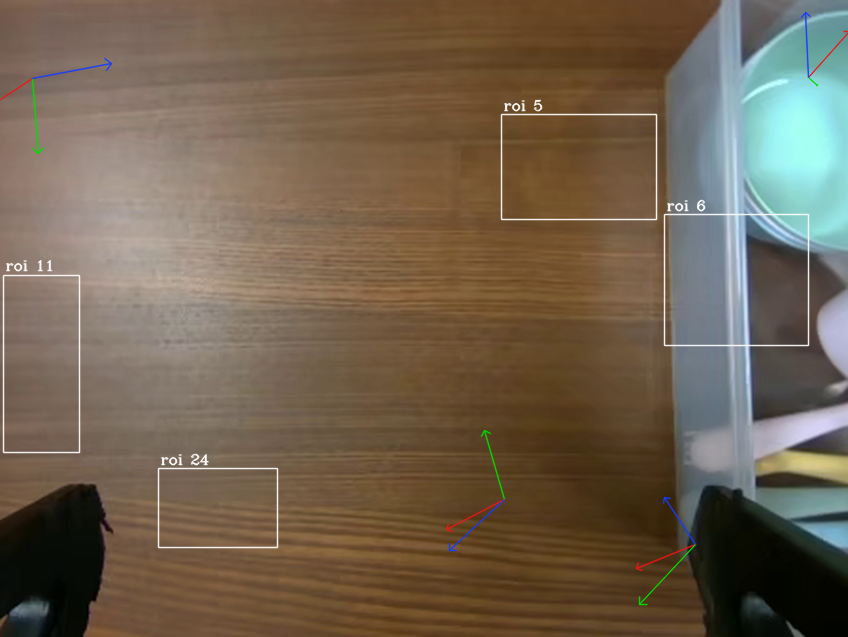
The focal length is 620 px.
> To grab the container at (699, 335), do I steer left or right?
Right.
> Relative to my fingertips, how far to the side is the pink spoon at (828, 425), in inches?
9.5 in to the right.
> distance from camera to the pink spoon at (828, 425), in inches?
13.6 in.
